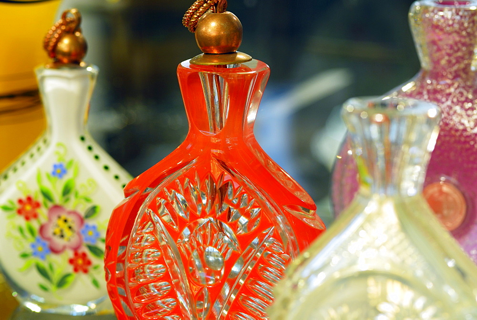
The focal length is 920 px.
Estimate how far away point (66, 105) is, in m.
0.364
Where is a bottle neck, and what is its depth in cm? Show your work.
Pixel: (391, 144)
Endpoints: (388, 100), (396, 194)
Size in the image = √((396 − 388)² + (194 − 100)²) = 94 px
True size ≈ 2.5 cm
Distance from the camera = focal length × true size ÷ size in the image = 920 × 2.5 ÷ 94 = 24.5 cm
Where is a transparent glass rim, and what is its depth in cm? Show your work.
Pixel: (389, 107)
Endpoints: (343, 105), (438, 108)
Size in the image = √((438 − 343)² + (108 − 105)²) = 95 px
True size ≈ 2.5 cm
Distance from the camera = focal length × true size ÷ size in the image = 920 × 2.5 ÷ 95 = 24.2 cm
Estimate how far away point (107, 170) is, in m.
0.364
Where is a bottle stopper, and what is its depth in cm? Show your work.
Pixel: (66, 40)
Endpoints: (63, 65), (70, 9)
Size in the image = √((70 − 63)² + (65 − 9)²) = 56 px
True size ≈ 2.2 cm
Distance from the camera = focal length × true size ÷ size in the image = 920 × 2.2 ÷ 56 = 36.1 cm
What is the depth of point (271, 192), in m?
0.303
